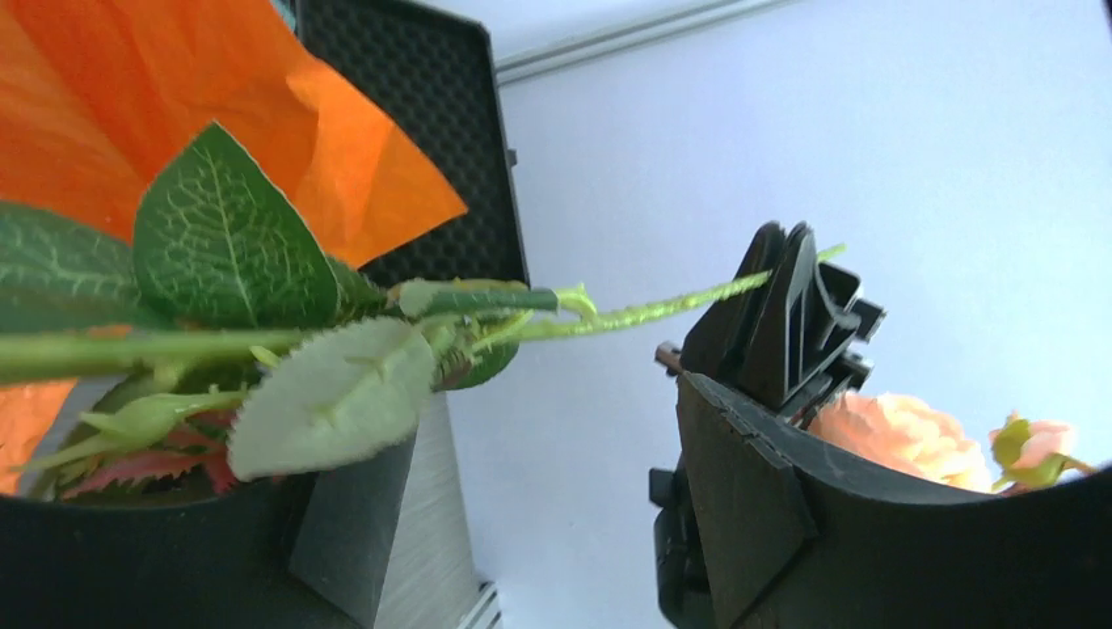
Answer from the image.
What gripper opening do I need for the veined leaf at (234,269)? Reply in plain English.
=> Side to side, the width of the veined leaf at (234,269) is about 3.2 centimeters.
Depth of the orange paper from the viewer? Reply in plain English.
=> The range from the camera to the orange paper is 17.2 centimeters.
